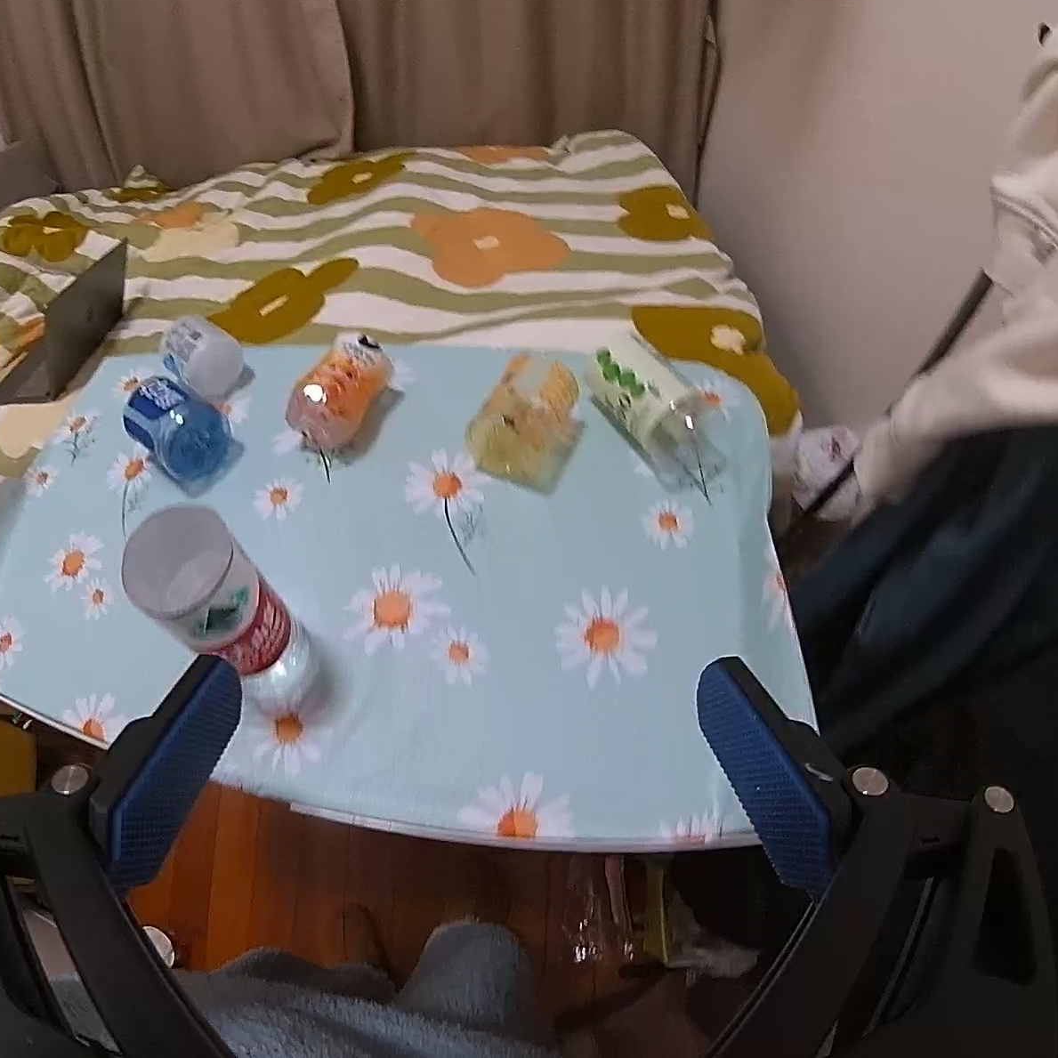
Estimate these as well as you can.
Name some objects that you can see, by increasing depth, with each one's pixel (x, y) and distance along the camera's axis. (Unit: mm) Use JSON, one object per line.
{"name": "clear plastic bottle", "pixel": [182, 567], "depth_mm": 229}
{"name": "yellow container", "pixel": [526, 430], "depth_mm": 359}
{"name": "clear plastic bottle", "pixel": [662, 412], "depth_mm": 363}
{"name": "clear plastic bottle", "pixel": [328, 405], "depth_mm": 384}
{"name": "blue plastic bottle", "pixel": [189, 439], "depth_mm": 387}
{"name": "clear plastic bottle", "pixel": [207, 360], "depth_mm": 438}

